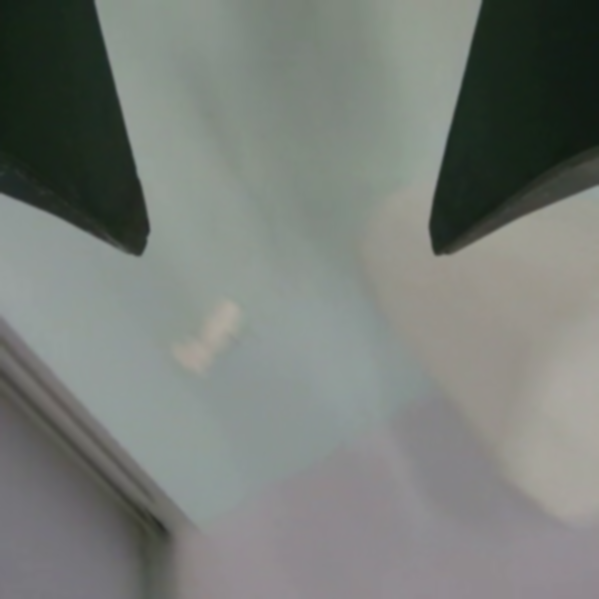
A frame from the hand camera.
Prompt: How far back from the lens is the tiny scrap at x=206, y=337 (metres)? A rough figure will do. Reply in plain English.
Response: The camera is 0.50 m from the tiny scrap at x=206, y=337.

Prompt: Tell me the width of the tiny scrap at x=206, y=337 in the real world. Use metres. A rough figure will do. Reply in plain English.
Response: 0.04 m

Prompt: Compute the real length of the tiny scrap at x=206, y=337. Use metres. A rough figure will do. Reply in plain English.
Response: That's around 0.09 m.

